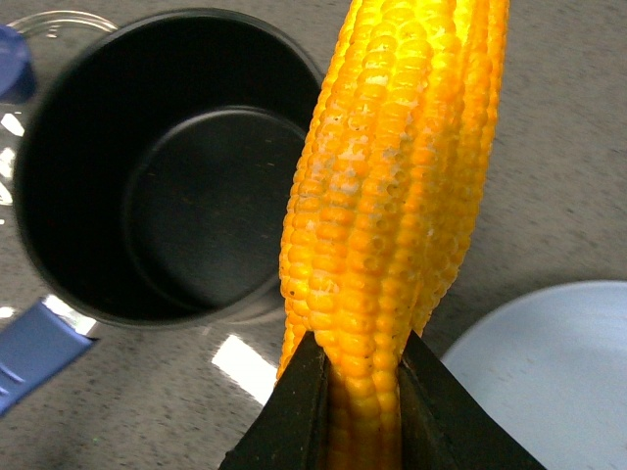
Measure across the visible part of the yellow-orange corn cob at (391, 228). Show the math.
Physical size ≈ 4.5 cm
Opposite edges: (288, 204), (467, 246)
Size in the image = sqrt((467 - 288)^2 + (246 - 204)^2) = 184 px
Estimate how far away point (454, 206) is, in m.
0.090
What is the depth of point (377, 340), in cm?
7.9
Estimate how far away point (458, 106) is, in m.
0.086
